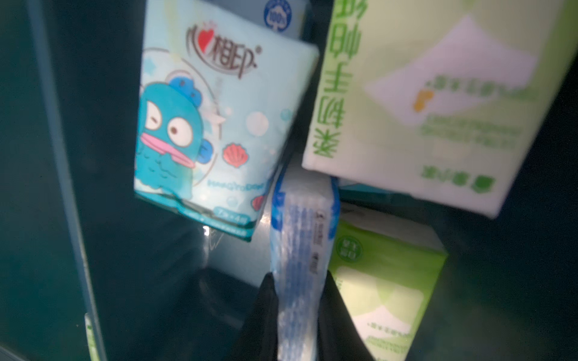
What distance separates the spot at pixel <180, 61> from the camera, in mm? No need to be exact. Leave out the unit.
61
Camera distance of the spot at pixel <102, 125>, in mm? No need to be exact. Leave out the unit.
70
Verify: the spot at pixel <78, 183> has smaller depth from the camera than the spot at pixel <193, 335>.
yes
